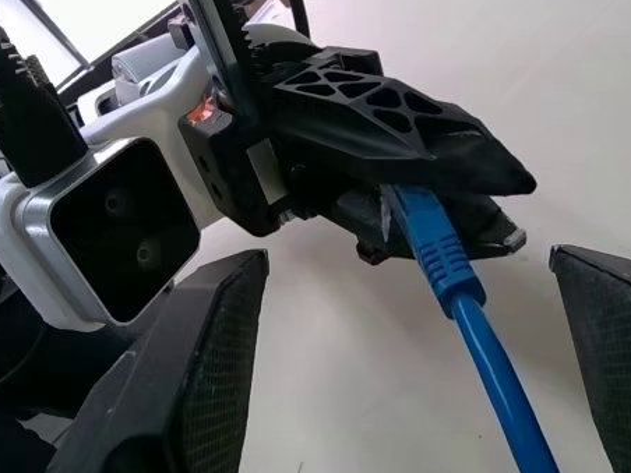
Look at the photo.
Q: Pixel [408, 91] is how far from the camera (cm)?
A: 13.9 cm
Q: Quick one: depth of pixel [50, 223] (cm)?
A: 13.8 cm
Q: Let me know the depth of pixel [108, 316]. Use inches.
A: 5.9 in
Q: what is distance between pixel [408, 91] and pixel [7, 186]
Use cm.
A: 10.4 cm
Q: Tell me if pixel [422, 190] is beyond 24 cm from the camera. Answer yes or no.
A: no
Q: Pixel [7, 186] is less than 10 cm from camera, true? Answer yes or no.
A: no
